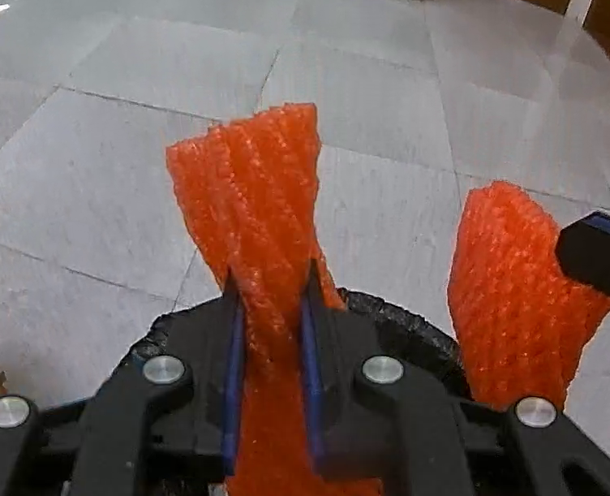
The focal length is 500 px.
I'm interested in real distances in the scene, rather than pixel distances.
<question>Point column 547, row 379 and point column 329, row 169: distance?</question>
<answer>About 91.0 cm, straight-line.</answer>
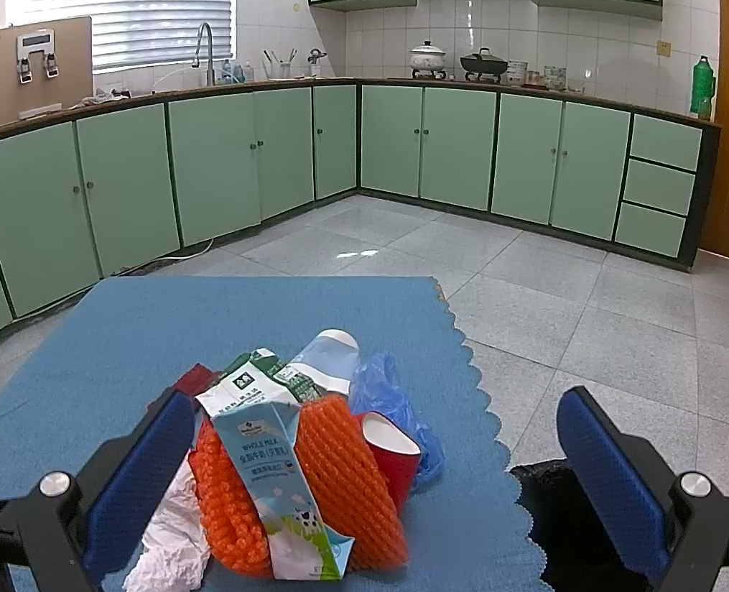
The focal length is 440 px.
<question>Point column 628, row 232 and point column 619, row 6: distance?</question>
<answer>About 127.0 cm, straight-line.</answer>
